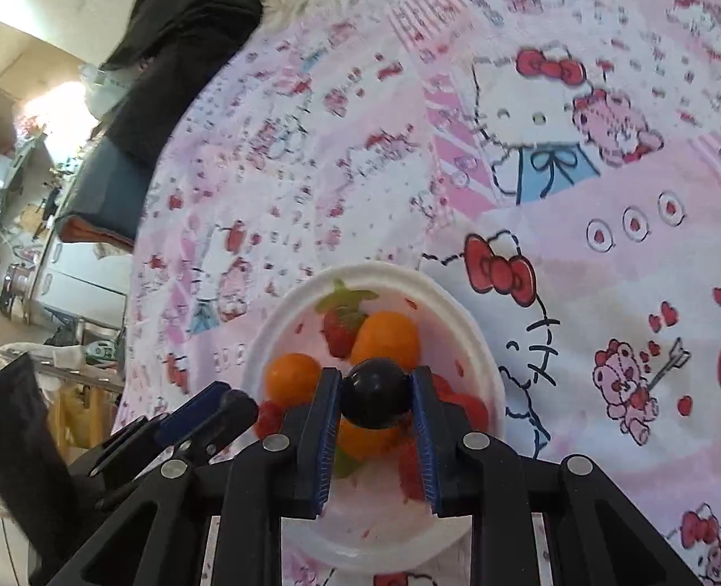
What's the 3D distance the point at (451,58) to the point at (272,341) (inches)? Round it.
11in
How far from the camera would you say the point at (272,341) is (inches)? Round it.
10in
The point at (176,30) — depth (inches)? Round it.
27in
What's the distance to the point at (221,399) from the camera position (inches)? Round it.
7in
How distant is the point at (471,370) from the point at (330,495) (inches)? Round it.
5in
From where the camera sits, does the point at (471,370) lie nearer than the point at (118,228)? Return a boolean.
True
